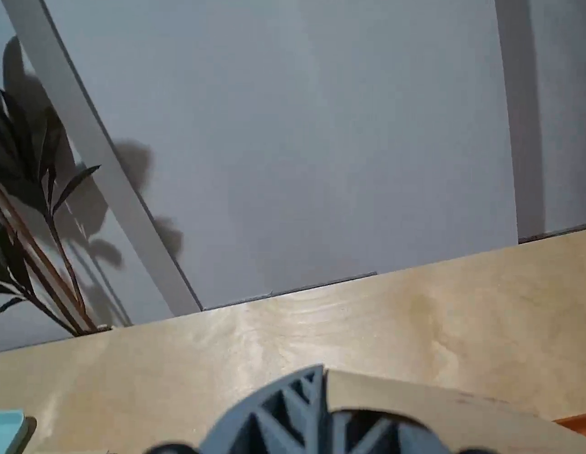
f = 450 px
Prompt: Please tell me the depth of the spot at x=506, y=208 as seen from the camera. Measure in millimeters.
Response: approximately 1405 millimeters

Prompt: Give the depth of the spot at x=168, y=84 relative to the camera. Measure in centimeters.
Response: approximately 147.9 centimeters

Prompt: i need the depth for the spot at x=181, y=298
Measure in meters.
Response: approximately 1.807 meters

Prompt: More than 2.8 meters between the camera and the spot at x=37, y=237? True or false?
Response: false

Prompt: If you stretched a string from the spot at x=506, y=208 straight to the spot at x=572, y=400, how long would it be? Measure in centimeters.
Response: approximately 124.4 centimeters

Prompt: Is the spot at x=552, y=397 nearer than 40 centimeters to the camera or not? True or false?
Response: true

